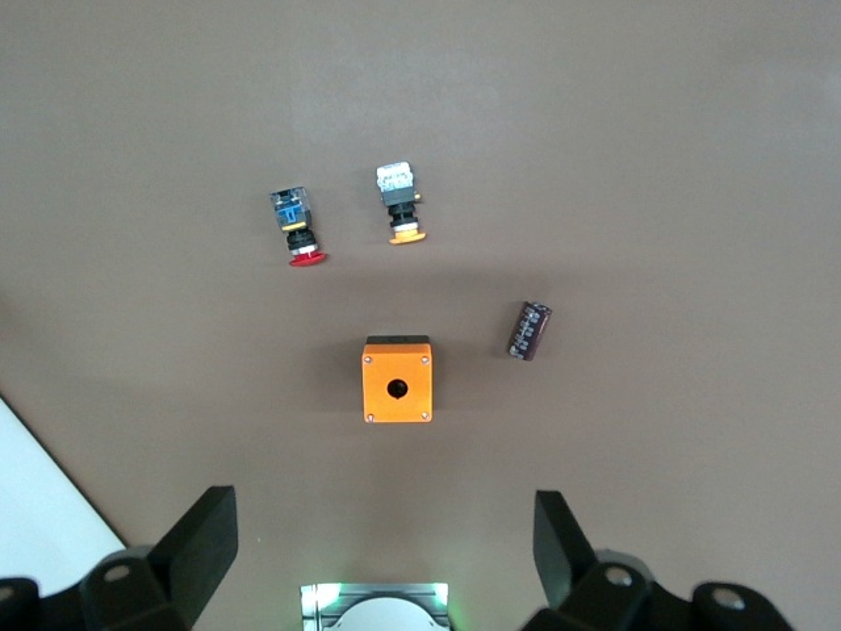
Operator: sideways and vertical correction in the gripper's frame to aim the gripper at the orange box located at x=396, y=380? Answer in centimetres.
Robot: 1.5 cm left, then 5.1 cm down
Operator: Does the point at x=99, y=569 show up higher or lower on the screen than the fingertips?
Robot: Lower
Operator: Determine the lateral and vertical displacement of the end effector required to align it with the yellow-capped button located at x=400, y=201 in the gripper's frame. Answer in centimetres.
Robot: 1.0 cm left, then 13.5 cm up
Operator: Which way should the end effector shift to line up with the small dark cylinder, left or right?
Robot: Right
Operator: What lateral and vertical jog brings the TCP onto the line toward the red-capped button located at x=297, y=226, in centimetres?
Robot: 11.3 cm left, then 11.0 cm up
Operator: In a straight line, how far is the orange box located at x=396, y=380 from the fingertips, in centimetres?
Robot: 38.1 cm
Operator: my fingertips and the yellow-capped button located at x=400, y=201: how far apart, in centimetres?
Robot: 39.7 cm
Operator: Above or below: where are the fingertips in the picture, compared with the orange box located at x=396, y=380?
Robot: Below
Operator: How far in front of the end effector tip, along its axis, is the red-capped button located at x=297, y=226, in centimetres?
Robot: 36.5 cm
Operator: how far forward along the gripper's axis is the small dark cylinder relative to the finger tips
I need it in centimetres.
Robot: 40.1 cm
